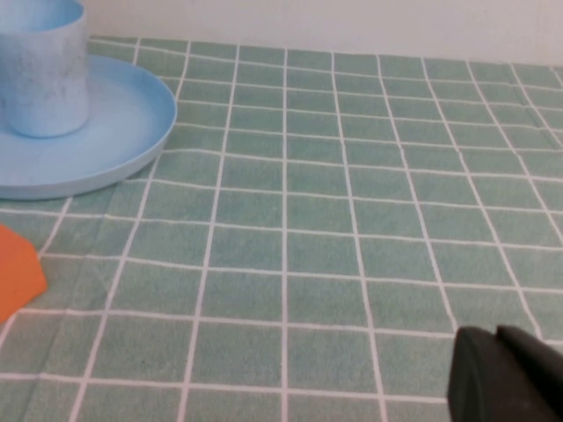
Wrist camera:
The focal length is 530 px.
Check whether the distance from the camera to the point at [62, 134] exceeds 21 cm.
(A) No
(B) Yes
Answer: (B) Yes
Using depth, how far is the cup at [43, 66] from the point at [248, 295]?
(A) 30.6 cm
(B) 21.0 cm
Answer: (B) 21.0 cm
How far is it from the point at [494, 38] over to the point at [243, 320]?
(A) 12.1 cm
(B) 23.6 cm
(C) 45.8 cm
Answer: (C) 45.8 cm
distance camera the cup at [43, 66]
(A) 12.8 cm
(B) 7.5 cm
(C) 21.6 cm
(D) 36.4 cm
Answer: (D) 36.4 cm
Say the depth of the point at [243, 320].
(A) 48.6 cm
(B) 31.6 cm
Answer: (B) 31.6 cm
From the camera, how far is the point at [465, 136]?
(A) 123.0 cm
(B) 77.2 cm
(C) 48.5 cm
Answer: (C) 48.5 cm
